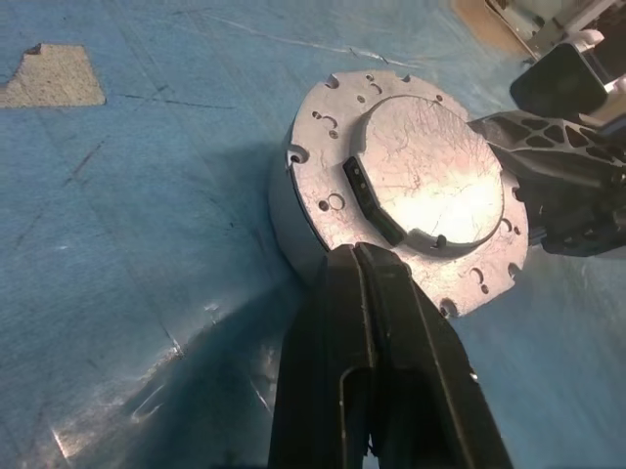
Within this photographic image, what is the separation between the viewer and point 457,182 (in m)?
0.126

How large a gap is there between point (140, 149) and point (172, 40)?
6.3 centimetres

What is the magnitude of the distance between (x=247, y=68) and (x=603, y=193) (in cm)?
16.4

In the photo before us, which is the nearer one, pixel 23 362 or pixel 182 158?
pixel 23 362

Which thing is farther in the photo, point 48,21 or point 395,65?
point 395,65

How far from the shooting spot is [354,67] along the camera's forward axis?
0.247m

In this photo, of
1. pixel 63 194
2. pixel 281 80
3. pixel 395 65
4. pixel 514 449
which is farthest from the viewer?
pixel 395 65

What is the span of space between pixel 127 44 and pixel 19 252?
9.0 centimetres

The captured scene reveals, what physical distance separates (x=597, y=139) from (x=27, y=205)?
0.701ft

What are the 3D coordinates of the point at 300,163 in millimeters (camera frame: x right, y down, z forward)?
(-4, -21, 114)

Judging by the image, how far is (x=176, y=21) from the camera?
16.1 cm

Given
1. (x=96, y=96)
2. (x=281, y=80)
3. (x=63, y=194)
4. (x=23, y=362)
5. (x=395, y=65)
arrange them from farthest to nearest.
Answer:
(x=395, y=65) > (x=281, y=80) > (x=96, y=96) > (x=63, y=194) > (x=23, y=362)

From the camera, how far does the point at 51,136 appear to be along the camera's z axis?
104mm

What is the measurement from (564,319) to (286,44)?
0.234 meters

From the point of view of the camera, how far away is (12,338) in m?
0.077

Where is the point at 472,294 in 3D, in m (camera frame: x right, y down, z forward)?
(0.048, 0.018, 0.118)

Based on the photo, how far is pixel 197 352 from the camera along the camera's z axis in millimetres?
97

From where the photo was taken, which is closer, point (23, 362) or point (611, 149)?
point (23, 362)

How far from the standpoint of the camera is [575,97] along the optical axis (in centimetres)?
19.7

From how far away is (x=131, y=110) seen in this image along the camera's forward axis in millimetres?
124

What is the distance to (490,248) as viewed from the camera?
0.417 ft

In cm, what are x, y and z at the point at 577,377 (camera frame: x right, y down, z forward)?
(14.6, 8.0, 21.2)

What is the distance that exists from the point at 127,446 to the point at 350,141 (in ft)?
0.331
